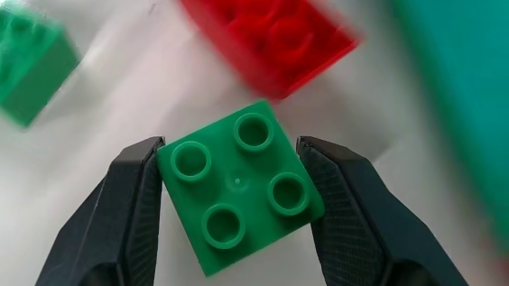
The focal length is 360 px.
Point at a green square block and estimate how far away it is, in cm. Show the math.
Pixel: (241, 187)
Endpoints: (208, 125), (267, 245)
Apparent size = sqrt((267 - 208)**2 + (245 - 125)**2) = 134 px
Actual size ~ 3.3 cm
Depth = focal length * actual size / apparent size = 360 * 3.3 / 134 = 8.9 cm
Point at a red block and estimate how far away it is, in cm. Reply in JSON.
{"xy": [261, 17], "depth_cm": 11.5}
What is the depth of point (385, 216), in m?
0.06
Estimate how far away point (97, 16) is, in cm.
14.9
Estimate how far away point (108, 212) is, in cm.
6.6
